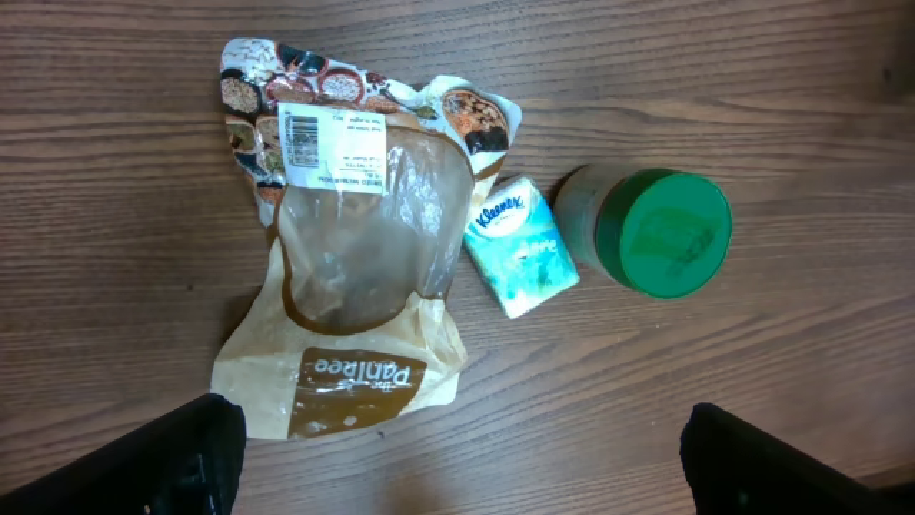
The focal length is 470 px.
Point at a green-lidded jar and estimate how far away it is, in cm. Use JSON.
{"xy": [644, 219], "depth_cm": 22.9}
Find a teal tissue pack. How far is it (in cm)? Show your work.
Pixel: (512, 241)
Opposite edges: (490, 194), (546, 299)
Apparent span = √((546 - 490)² + (299 - 194)²) = 119 px
Actual span ≈ 7.3 cm
Distance = focal length × actual span / apparent span = 470 × 7.3 / 119 = 28.8 cm
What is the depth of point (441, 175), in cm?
24.1
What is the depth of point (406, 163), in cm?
23.1
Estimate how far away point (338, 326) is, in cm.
24.9
